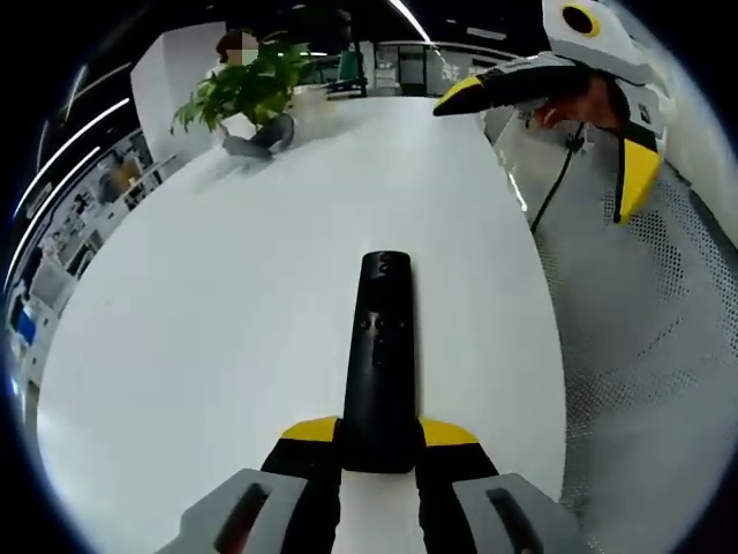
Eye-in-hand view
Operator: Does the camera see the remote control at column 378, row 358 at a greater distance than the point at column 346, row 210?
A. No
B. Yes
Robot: A. No
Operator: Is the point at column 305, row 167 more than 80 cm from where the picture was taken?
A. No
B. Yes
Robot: A. No
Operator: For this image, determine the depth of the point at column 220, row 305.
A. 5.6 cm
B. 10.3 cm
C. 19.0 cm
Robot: C. 19.0 cm
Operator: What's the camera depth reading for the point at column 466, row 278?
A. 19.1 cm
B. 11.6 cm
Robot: A. 19.1 cm
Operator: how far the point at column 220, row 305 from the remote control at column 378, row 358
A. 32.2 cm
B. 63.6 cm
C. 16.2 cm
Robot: C. 16.2 cm
